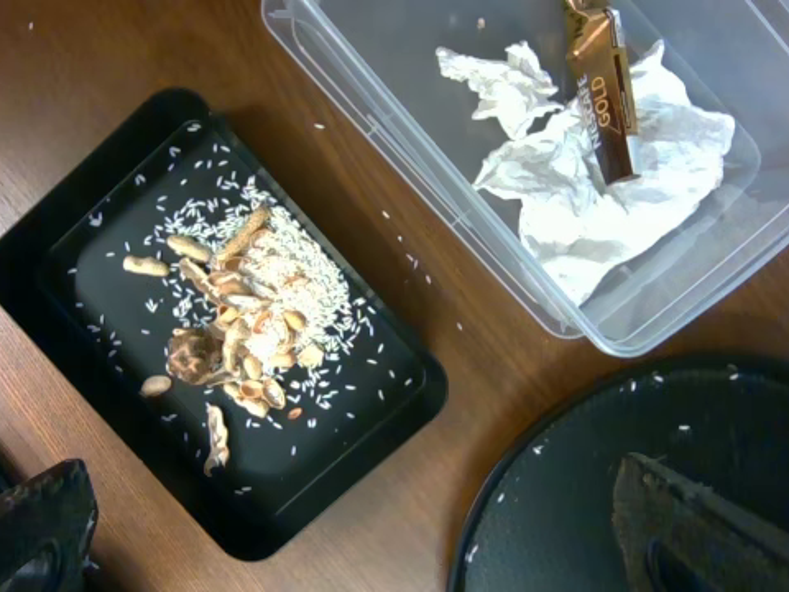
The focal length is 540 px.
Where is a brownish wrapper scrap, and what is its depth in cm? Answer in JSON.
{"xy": [599, 64], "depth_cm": 33.1}
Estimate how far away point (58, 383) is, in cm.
38.2
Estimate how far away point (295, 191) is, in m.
0.376
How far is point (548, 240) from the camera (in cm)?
36.2
